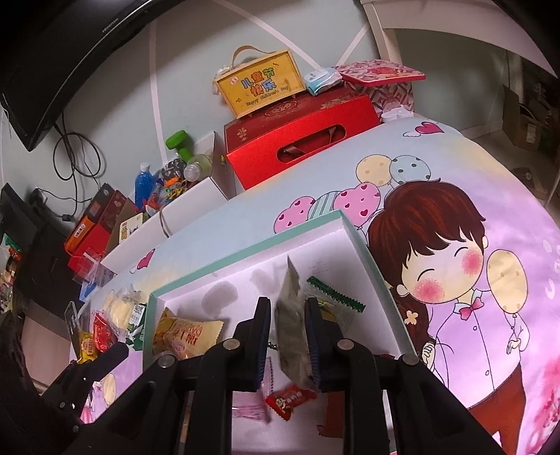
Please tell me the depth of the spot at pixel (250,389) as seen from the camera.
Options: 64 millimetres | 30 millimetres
64 millimetres
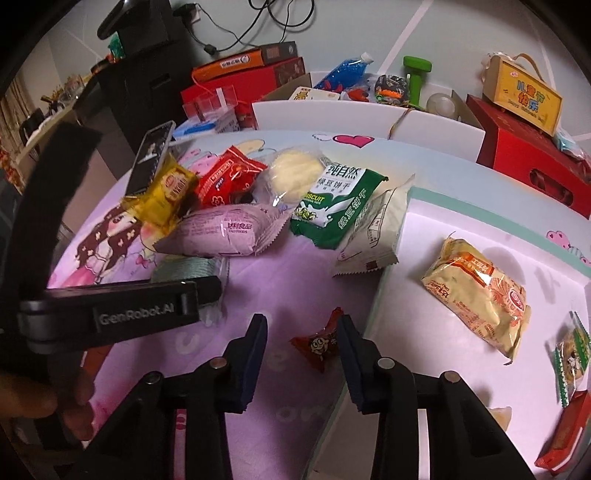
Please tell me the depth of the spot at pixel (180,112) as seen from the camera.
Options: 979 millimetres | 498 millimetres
498 millimetres
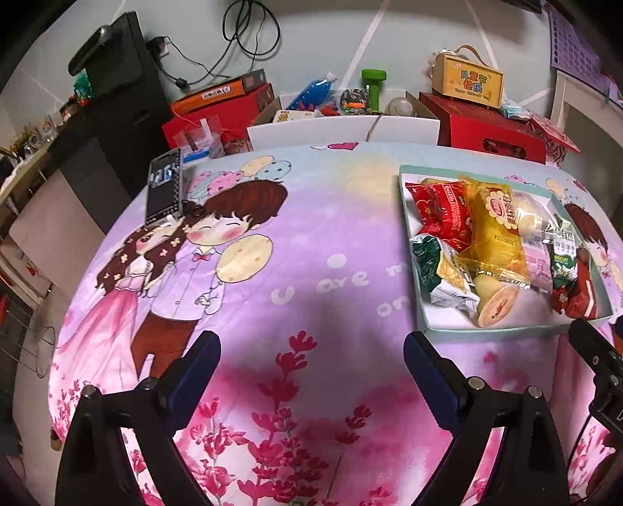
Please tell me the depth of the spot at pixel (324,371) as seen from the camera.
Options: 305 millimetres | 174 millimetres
174 millimetres
